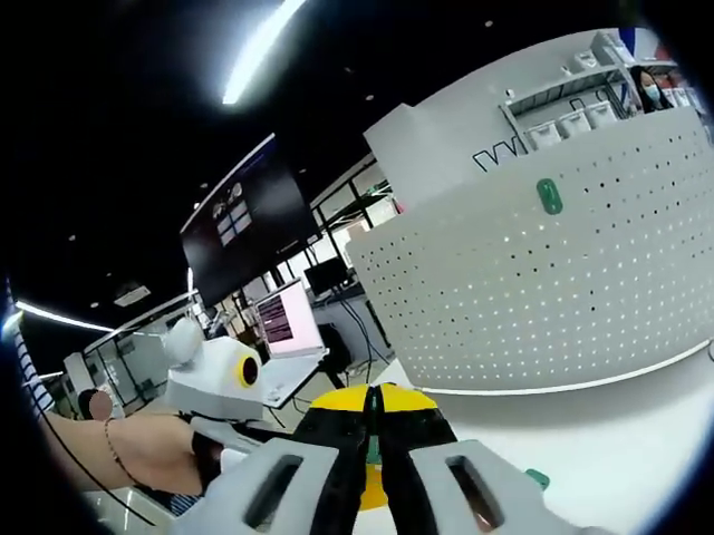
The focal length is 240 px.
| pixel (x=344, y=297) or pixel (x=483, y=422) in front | pixel (x=483, y=422) |
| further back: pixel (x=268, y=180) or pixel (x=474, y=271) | pixel (x=268, y=180) |
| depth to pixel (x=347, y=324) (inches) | 102.4 |
